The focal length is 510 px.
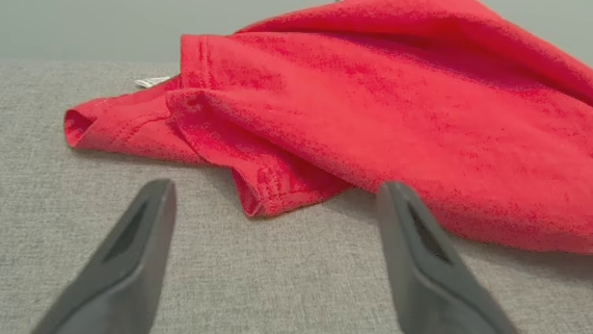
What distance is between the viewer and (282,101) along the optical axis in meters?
0.245

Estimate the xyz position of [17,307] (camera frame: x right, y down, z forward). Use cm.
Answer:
(-10.0, 5.0, 17.4)

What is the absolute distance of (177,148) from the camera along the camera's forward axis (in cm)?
24.3

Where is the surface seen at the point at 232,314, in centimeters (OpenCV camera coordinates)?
(-2.4, 5.4, 18.6)

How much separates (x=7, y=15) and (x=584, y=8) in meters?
0.787

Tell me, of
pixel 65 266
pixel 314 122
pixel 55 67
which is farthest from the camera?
pixel 55 67

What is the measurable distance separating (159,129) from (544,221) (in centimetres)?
17.5

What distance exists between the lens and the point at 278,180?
0.764 feet

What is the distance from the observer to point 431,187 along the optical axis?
0.222 m

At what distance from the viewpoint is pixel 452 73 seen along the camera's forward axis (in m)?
0.263

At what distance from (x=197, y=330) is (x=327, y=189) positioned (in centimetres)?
9.5

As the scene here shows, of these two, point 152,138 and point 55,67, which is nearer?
point 152,138

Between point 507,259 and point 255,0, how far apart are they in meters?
0.524

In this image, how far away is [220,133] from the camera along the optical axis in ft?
0.803

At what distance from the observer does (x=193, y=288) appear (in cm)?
19.2

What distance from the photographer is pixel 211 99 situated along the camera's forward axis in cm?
23.7

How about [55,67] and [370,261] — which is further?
[55,67]

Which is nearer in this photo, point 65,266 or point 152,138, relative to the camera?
point 65,266

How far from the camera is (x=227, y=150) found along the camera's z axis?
0.782ft

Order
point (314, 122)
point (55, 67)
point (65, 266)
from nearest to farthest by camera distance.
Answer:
1. point (65, 266)
2. point (314, 122)
3. point (55, 67)

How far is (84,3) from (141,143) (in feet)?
1.445

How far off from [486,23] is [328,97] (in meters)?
0.083

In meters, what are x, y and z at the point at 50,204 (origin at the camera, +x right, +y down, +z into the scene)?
(-0.108, 0.016, 0.215)
